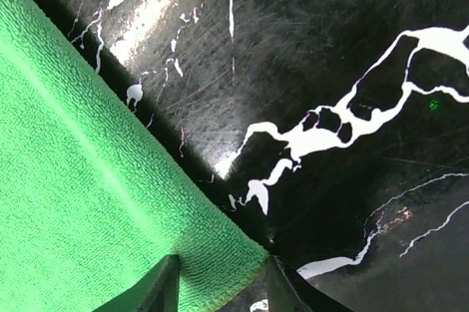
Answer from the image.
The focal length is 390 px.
Input: What is the separation between the fingertips and the green towel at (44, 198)? Round it. Tell me briefly.
Output: I'd put it at 8 cm.
